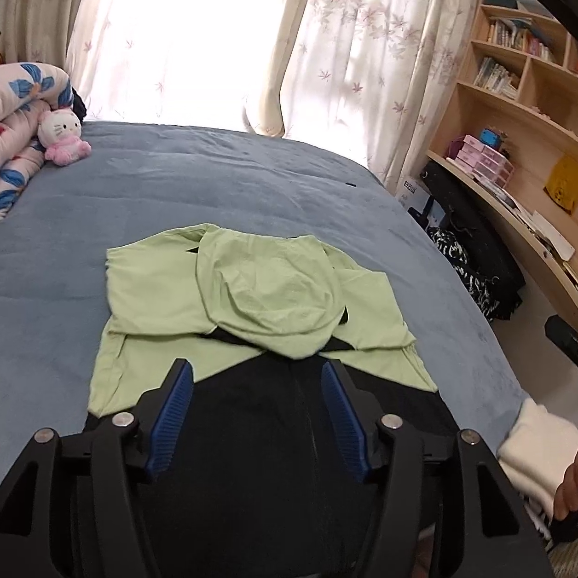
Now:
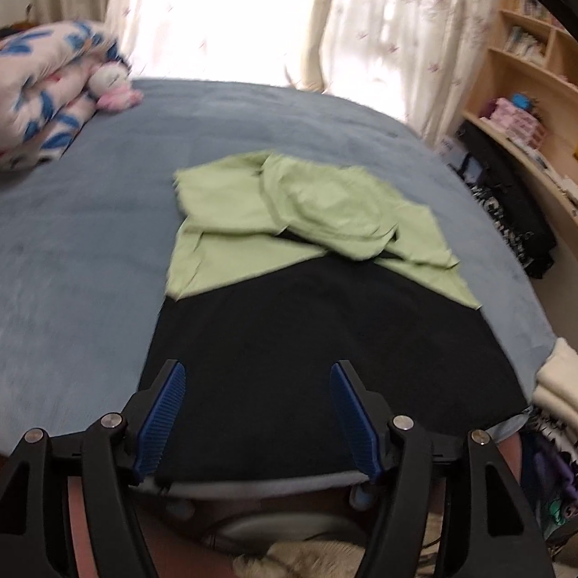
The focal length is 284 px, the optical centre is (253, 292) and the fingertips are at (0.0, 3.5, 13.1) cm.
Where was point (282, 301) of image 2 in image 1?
[207, 419]
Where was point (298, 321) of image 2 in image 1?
[224, 442]
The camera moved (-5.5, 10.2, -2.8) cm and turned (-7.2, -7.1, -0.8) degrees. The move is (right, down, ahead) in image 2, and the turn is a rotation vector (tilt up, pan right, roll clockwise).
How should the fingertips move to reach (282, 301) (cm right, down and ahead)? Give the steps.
Same point in image 1: (207, 419)
Lens distortion: too large to triangulate
Estimated depth ≈ 36.9 cm
Right of the camera = (x - centre x) * depth / focal length = (282 - 253) * 36.9 / 284 = 3.8 cm
Down from the camera = (y - centre y) * depth / focal length = (301 - 292) * 36.9 / 284 = 1.2 cm
From the fingertips = (right, down, depth) - fingertips = (3.8, 1.2, 36.9) - (0.0, 3.5, 13.1) = (3.8, -2.3, 23.8) cm
Between the fingers? no
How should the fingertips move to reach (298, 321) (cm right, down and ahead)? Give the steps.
Same point in image 1: (224, 442)
Lens distortion: too large to triangulate
Estimated depth ≈ 35.2 cm
Right of the camera = (x - centre x) * depth / focal length = (298 - 253) * 35.2 / 284 = 5.6 cm
Down from the camera = (y - centre y) * depth / focal length = (321 - 292) * 35.2 / 284 = 3.6 cm
From the fingertips = (right, down, depth) - fingertips = (5.6, 3.6, 35.2) - (0.0, 3.5, 13.1) = (5.6, 0.1, 22.1) cm
Between the fingers? no
